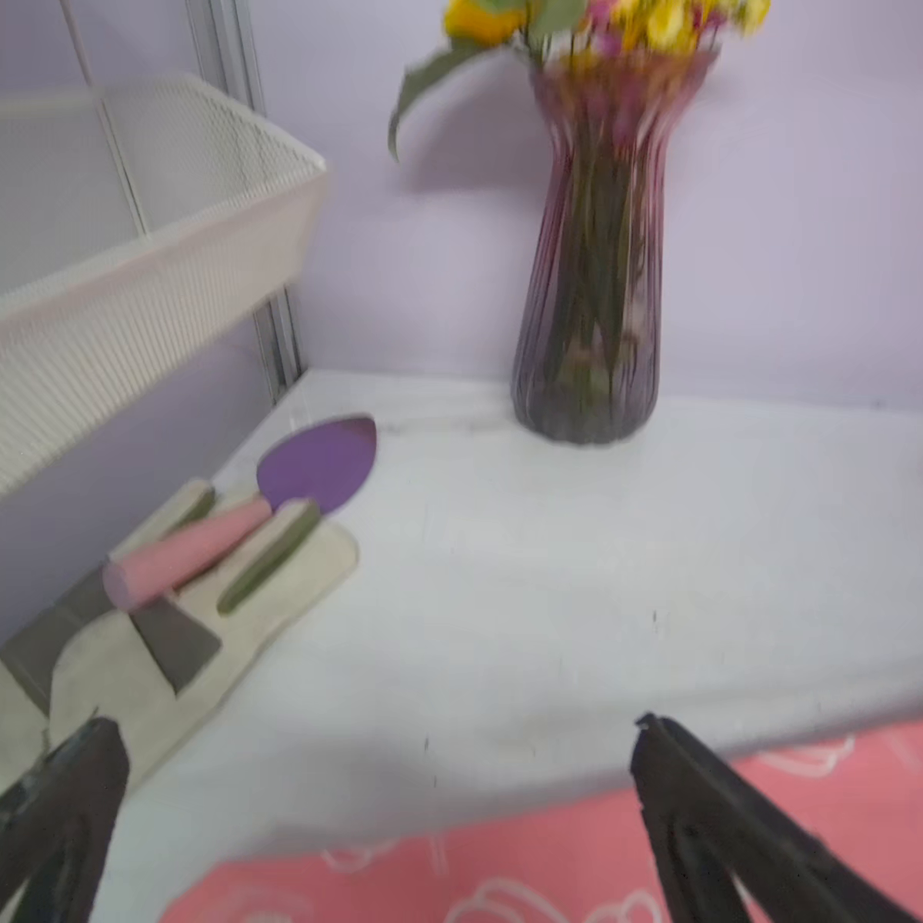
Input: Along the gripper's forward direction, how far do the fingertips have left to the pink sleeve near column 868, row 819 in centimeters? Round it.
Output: 5
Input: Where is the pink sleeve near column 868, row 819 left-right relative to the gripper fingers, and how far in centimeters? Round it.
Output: 18 right
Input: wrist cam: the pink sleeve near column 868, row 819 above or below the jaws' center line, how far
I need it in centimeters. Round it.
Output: 11 down
